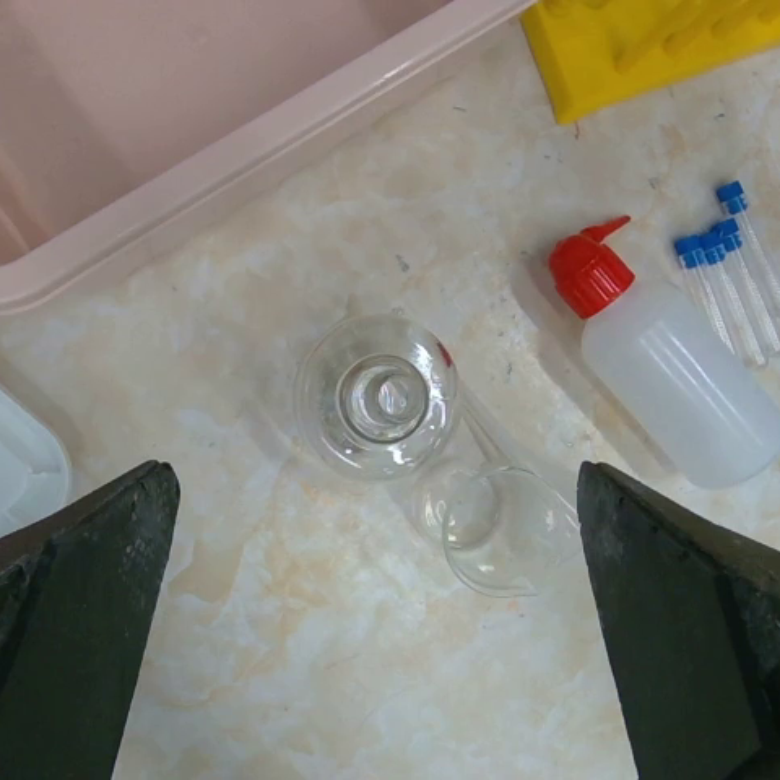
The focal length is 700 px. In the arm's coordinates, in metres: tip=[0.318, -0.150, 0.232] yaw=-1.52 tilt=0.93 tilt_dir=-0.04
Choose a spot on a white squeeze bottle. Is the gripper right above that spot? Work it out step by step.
White squeeze bottle: at (665, 366)
Spot straight below the gripper: (330, 454)
Error right in the picture ≈ 0.164 m
Error up in the picture ≈ 0.042 m
Picture right, in the arm's axes = (cos(yaw), sin(yaw)) = (cos(-1.52), sin(-1.52)) = (0.051, -0.999)
Picture up, in the arm's axes = (-sin(yaw), cos(yaw)) = (0.999, 0.051)
Move = error right * picture right + error up * picture up = 0.164 * (0.051, -0.999) + 0.042 * (0.999, 0.051) = (0.050, -0.162) m
Goal = tip + move = (0.318, -0.150) + (0.050, -0.162) = (0.368, -0.312) m
Length of the move = sqrt(0.050^2 + (-0.162)^2) = 0.170 m
Lined up (within 0.02 m)? 0.170 >= 0.02, so no
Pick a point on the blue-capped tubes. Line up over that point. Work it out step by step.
Blue-capped tubes: at (730, 285)
Spot straight below the gripper: (330, 454)
Error right in the picture ≈ 0.232 m
Error up in the picture ≈ 0.094 m
Picture right, in the arm's axes = (cos(yaw), sin(yaw)) = (cos(-1.52), sin(-1.52)) = (0.051, -0.999)
Picture up, in the arm's axes = (-sin(yaw), cos(yaw)) = (0.999, 0.051)
Move = error right * picture right + error up * picture up = 0.232 * (0.051, -0.999) + 0.094 * (0.999, 0.051) = (0.106, -0.227) m
Goal = tip + move = (0.318, -0.150) + (0.106, -0.227) = (0.424, -0.377) m
Length of the move = sqrt(0.106^2 + (-0.227)^2) = 0.251 m
Lined up to begin with (within 0.02 m)? 0.251 >= 0.02, so no
